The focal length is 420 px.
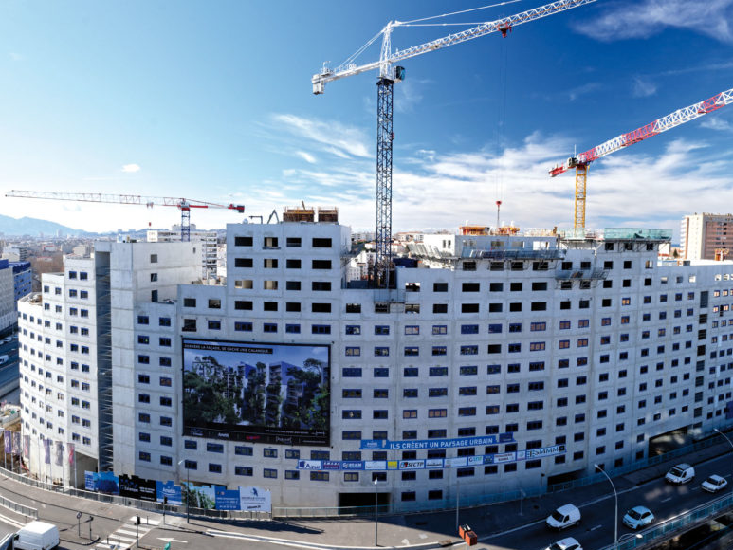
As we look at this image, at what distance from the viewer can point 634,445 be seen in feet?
198

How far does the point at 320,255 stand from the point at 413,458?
2685 cm

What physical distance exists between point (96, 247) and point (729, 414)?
102m

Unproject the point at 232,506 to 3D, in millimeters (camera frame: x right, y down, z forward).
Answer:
(-15447, 26859, 50342)

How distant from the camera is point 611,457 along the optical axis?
58375mm

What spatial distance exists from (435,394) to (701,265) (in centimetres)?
5474

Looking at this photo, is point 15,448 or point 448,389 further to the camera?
point 15,448

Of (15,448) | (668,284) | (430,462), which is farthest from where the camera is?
(15,448)

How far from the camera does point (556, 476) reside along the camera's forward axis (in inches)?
2205

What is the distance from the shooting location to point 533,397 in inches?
2120

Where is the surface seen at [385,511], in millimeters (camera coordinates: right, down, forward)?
(2310, 28097, 51085)

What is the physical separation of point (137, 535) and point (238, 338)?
2267 centimetres

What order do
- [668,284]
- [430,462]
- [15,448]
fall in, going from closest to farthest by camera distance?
[430,462]
[668,284]
[15,448]

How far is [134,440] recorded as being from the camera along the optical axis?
185 ft

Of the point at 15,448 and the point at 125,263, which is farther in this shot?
the point at 15,448

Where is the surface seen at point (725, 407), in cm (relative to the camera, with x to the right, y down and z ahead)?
(6106, 2245, 7077)

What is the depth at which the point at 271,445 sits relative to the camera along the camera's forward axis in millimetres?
51912

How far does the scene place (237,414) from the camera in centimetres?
5221

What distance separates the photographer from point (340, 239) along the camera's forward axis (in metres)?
50.3

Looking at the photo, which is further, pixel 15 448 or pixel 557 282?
pixel 15 448

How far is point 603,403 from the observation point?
57.1 metres

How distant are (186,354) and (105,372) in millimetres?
14806

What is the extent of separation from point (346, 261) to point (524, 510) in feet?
120
